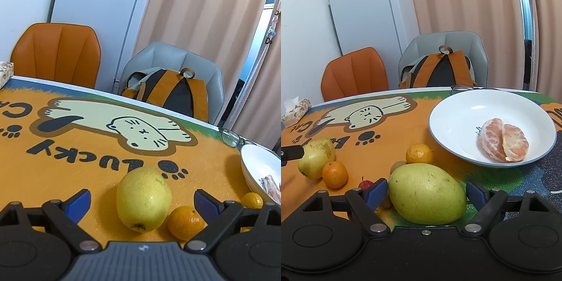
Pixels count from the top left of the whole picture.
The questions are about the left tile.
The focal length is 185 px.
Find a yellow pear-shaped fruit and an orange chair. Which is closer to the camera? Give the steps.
Yellow pear-shaped fruit: pixel (143, 200), depth ≈ 17.0 cm
Orange chair: pixel (58, 54), depth ≈ 80.7 cm
Depths: 17.0 < 80.7
Closer: yellow pear-shaped fruit
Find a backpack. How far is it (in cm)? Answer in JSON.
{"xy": [169, 91], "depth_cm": 70.2}
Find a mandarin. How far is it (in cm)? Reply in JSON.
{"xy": [185, 222], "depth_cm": 18.6}
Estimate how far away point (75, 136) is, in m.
0.299
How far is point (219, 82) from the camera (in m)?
0.751
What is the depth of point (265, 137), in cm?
171.0
